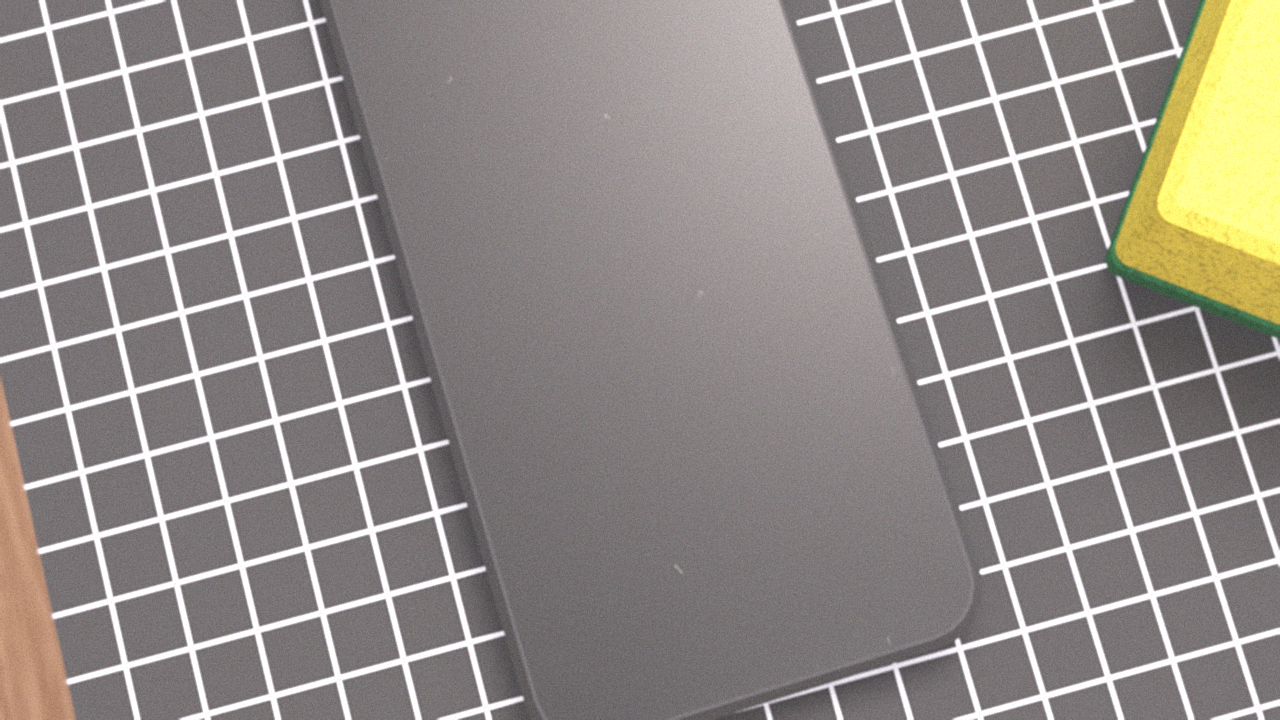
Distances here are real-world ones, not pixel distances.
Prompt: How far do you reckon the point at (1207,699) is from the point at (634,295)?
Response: Estimated: 10.3 centimeters.

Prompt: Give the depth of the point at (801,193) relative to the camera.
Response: 31.1 centimeters or so.

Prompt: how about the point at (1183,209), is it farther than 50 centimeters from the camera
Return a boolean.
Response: False

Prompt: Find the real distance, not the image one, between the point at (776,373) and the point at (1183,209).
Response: About 6.2 centimeters.

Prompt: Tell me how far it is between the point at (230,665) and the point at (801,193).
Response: approx 10.9 centimeters

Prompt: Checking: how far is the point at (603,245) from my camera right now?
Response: I'd estimate 30.9 centimeters.

